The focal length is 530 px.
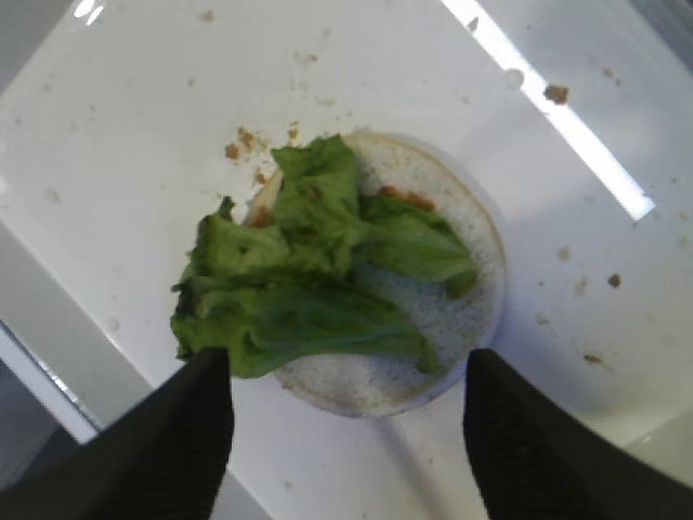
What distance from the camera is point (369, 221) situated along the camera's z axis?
0.15 metres

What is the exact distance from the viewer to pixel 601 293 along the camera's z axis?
169 mm

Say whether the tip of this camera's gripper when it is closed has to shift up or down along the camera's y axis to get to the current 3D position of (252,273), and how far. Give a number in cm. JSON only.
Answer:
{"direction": "up", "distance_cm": 2.5}

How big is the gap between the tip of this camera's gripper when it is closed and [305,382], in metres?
0.07

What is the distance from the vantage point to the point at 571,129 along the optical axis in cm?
16.0

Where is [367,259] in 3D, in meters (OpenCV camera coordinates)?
(0.005, 0.004, 0.151)

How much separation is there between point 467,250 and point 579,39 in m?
0.07

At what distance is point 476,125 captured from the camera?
165mm

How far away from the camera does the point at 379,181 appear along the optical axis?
0.528 ft

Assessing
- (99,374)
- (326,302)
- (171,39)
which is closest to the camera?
(326,302)

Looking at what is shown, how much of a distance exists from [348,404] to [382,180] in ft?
0.25

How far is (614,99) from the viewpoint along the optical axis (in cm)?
15.6

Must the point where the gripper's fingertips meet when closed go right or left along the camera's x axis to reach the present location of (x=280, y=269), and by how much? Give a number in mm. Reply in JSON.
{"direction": "left", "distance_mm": 19}

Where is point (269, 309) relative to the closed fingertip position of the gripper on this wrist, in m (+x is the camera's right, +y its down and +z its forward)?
(-0.022, -0.015, 0.029)

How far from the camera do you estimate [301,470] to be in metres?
0.20

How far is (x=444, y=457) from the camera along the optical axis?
191 millimetres

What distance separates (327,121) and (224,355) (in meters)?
0.09

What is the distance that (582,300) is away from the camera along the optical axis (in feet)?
0.56

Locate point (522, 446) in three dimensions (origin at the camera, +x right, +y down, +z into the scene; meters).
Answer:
(0.028, 0.033, 0.086)

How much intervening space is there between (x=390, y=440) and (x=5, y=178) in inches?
6.82

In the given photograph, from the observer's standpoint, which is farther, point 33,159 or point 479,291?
point 33,159

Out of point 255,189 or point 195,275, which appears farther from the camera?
point 255,189

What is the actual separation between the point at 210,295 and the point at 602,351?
126 millimetres

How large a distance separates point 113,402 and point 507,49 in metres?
0.18

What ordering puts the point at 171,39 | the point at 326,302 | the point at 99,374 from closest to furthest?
the point at 326,302 → the point at 171,39 → the point at 99,374

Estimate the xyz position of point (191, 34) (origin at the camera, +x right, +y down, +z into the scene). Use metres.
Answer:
(-0.052, -0.069, 0.175)

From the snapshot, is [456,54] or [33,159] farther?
[33,159]
